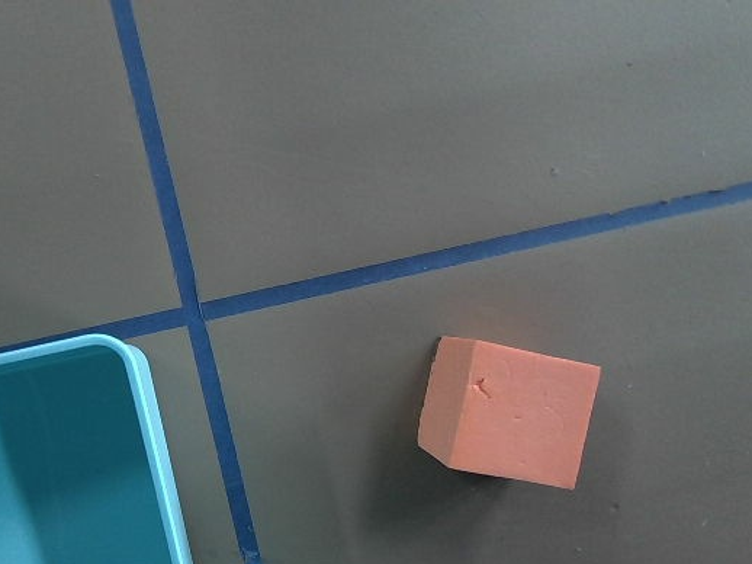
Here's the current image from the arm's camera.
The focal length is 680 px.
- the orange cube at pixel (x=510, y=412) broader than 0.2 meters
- Nope.
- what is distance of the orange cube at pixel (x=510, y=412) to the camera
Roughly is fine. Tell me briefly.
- Somewhere near 0.31 meters.
